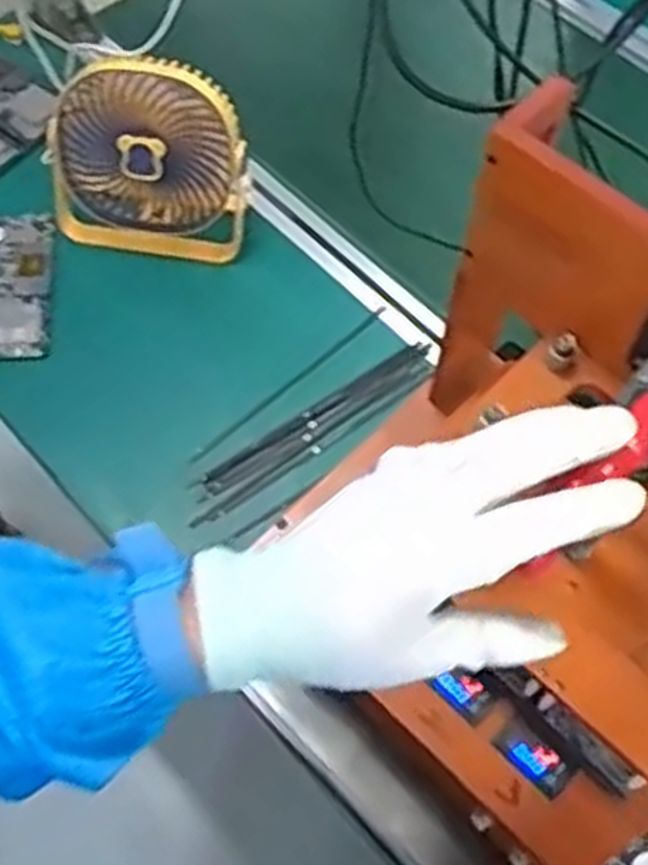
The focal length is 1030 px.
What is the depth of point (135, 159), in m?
0.83
